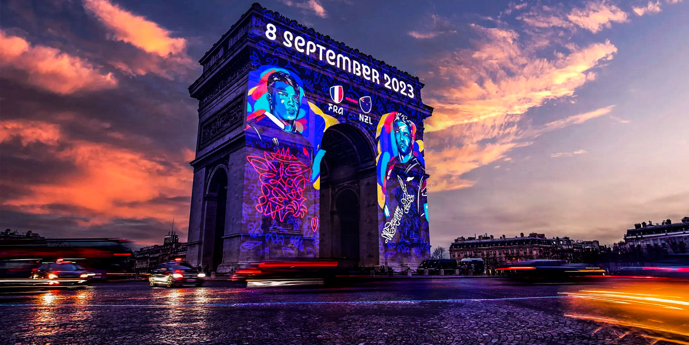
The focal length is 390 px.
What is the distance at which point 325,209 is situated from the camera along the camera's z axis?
41.3 metres

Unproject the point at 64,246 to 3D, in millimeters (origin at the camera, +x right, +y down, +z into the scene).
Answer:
(-19299, 5124, 27000)

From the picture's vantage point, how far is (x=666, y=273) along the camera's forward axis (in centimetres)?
2141

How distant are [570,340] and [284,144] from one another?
2673 centimetres

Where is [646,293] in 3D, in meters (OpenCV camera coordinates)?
(9.73, 3.90, 12.63)

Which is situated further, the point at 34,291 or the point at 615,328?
the point at 34,291

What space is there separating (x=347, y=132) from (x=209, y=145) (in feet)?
41.1

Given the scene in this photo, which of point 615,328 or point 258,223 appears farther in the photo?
point 258,223

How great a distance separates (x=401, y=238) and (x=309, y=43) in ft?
63.1

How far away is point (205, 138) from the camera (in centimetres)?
3575

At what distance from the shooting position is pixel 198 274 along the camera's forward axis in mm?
20391

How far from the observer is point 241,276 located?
18188 millimetres

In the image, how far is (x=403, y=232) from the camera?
36625 mm

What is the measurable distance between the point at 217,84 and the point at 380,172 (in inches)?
659

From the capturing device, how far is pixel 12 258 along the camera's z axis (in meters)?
22.6

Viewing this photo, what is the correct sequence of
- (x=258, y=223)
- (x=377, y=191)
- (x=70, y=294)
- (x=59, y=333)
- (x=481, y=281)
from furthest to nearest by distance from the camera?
(x=377, y=191) → (x=258, y=223) → (x=481, y=281) → (x=70, y=294) → (x=59, y=333)

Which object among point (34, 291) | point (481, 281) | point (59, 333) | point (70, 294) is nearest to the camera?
point (59, 333)

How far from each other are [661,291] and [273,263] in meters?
14.8

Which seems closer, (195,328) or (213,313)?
(195,328)

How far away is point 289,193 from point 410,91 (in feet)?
63.2

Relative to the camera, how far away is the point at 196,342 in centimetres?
494

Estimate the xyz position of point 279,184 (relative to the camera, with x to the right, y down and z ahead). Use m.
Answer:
(-4.91, 0.89, 29.64)

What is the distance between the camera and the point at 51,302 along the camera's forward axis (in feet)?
34.6
